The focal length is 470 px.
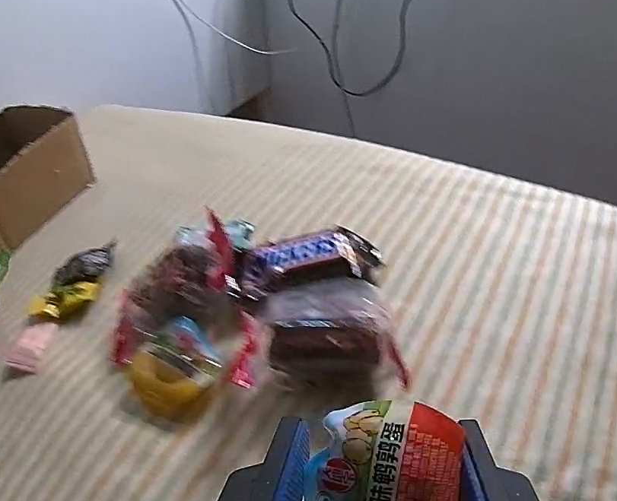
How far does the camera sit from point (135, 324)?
0.237m

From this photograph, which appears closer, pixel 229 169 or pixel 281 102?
pixel 229 169

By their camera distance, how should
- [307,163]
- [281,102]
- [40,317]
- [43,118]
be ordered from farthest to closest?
1. [281,102]
2. [43,118]
3. [307,163]
4. [40,317]

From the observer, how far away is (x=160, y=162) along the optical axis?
37.0 centimetres

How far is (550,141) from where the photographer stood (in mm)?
579

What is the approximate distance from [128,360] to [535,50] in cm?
57.5

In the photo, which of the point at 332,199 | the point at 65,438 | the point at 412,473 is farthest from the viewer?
the point at 332,199

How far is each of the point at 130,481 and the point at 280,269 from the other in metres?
0.122

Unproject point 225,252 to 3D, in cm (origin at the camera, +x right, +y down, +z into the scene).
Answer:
(-3.8, 0.0, 21.5)

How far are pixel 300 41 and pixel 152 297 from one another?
604 mm

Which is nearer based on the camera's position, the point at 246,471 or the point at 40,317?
the point at 246,471

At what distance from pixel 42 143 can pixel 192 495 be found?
0.272 metres

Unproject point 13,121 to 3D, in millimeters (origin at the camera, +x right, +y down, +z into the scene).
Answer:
(-302, -139, 396)

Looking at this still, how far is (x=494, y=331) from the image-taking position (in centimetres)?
21.0

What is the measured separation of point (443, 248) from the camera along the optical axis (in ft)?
0.841

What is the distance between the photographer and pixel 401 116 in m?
0.694

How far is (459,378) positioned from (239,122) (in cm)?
30.0

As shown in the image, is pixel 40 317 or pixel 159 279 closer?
pixel 159 279

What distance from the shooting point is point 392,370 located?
200 millimetres

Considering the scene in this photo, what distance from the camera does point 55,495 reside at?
167mm

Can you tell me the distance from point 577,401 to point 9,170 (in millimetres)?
372

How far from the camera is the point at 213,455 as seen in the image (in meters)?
0.179

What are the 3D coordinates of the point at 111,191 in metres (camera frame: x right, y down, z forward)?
(-0.157, -0.050, 0.350)
